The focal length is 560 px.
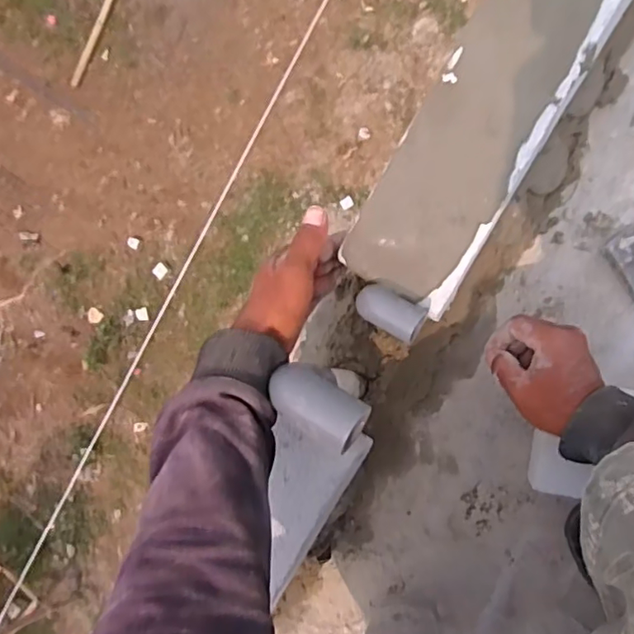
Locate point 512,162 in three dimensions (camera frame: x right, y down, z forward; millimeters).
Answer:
(154, -119, 443)

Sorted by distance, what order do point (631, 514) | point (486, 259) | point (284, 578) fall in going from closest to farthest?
point (631, 514), point (284, 578), point (486, 259)

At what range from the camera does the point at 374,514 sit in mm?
585

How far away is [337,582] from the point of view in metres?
0.588

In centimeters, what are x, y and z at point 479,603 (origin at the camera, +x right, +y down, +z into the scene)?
(17.3, 30.7, 54.6)

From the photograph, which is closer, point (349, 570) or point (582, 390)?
point (582, 390)

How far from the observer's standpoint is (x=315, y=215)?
1.480 ft

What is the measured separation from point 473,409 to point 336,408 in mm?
243

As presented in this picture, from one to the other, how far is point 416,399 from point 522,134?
0.271 meters

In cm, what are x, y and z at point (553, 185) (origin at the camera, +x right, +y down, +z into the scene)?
(23.1, -12.7, 54.2)

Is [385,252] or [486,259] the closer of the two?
[385,252]

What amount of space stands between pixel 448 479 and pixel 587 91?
406mm

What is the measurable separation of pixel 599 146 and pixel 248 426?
17.36 inches

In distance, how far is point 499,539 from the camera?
1.782 ft

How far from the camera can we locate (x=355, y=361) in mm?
538

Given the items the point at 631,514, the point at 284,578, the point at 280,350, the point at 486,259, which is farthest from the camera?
the point at 486,259

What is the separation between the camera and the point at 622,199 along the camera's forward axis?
0.541m

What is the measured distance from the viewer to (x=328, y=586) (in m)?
0.590

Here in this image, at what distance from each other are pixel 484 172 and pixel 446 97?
67 millimetres

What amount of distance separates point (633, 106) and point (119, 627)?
608 mm

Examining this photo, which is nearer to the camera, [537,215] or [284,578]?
[284,578]

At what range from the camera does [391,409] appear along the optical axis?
1.911ft

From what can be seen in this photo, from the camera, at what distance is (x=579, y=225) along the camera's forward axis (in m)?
0.545
